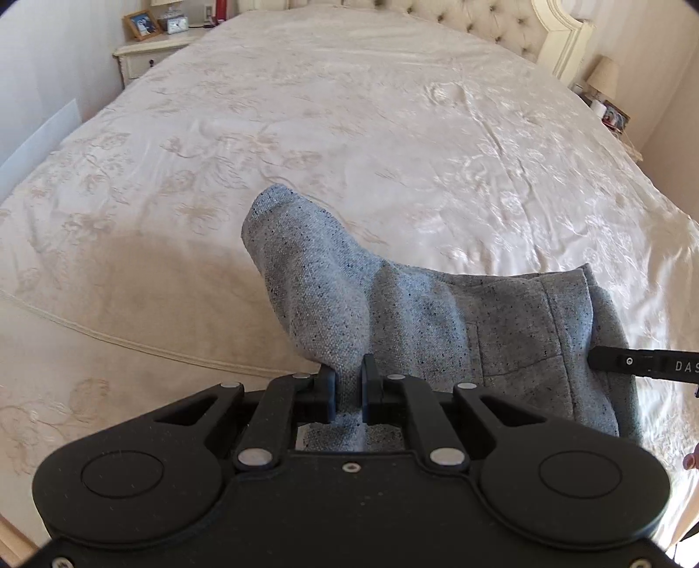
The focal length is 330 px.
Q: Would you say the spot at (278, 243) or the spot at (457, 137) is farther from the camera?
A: The spot at (457, 137)
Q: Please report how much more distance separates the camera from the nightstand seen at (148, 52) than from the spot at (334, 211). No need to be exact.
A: Approximately 21 in
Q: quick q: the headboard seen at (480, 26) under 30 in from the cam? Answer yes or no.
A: No
